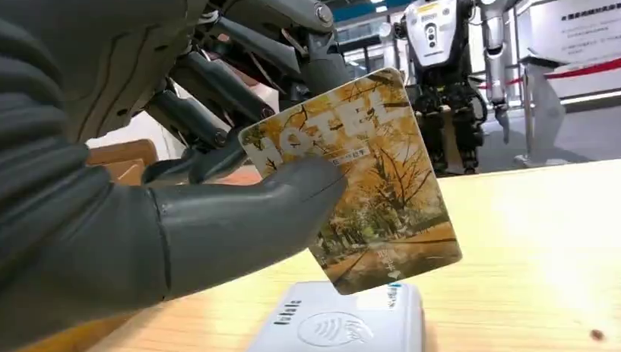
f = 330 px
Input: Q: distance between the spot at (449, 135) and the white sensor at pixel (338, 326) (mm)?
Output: 1684 millimetres
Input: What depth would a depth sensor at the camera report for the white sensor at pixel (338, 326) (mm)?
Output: 157 millimetres
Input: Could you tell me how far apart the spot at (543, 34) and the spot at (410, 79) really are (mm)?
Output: 2793 millimetres
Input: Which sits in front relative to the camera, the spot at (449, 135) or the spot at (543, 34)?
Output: the spot at (449, 135)
